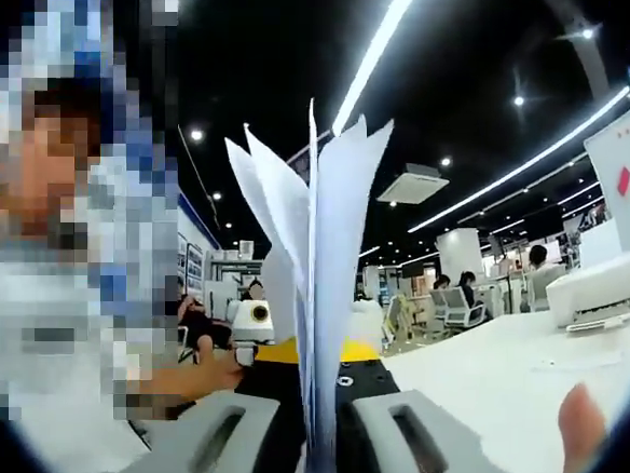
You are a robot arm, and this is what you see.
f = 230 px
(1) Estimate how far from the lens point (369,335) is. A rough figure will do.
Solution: ~2.0 m
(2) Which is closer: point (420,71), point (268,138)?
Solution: Point (420,71)
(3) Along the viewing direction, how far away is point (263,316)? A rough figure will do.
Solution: ~0.3 m
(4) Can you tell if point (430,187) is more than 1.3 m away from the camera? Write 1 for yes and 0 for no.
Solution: 1
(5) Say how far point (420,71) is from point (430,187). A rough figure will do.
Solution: ~2.0 m
